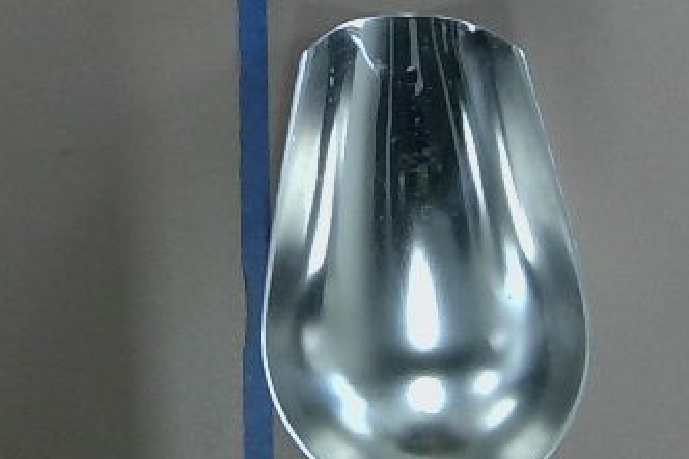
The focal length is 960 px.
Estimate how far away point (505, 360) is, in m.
0.304
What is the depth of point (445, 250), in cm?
30.4
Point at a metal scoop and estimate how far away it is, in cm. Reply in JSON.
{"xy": [424, 302], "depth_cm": 30.3}
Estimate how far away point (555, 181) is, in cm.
31.1
